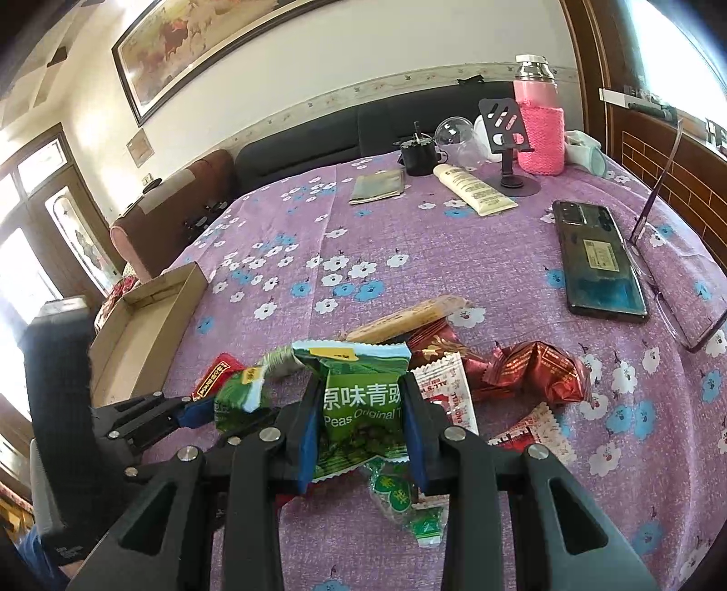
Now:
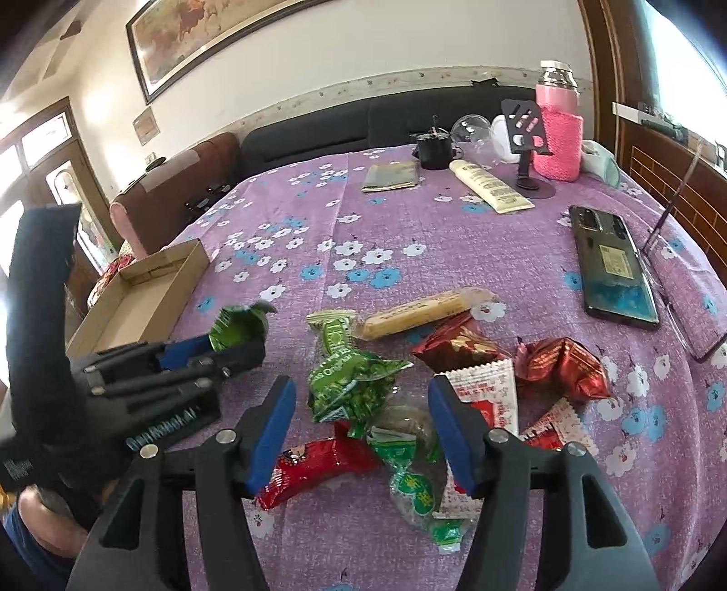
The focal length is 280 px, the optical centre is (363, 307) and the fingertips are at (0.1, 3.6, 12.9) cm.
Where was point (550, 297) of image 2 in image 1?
[530, 298]
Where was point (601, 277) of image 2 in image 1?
[585, 273]
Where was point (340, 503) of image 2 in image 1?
[327, 505]
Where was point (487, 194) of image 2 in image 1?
[470, 197]
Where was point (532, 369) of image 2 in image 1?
[503, 375]
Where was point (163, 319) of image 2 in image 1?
[166, 342]
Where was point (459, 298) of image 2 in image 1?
[433, 307]
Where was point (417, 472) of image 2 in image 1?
[392, 472]
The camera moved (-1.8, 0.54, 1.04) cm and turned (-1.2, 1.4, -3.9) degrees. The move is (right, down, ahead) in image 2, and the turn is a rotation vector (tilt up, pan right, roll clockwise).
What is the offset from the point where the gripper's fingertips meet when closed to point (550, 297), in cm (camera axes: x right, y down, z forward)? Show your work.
In image 1: (530, 298)
Lens distortion: too large to triangulate
Depth by eye ≈ 17.4 cm
Right of the camera ≈ 13.9 cm
Down from the camera ≈ -0.8 cm
Offset = (right, down, depth) - fingertips = (13.9, -0.8, 17.4) - (0.1, 3.6, 12.9) = (13.8, -4.4, 4.5) cm
Between the fingers? no
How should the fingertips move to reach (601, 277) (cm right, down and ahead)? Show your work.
In image 1: (585, 273)
Lens distortion: too large to triangulate
Depth by eye ≈ 16.2 cm
Right of the camera ≈ 19.1 cm
Down from the camera ≈ -2.4 cm
Offset = (right, down, depth) - fingertips = (19.1, -2.4, 16.2) - (0.1, 3.6, 12.9) = (19.0, -6.0, 3.3) cm
Between the fingers? no
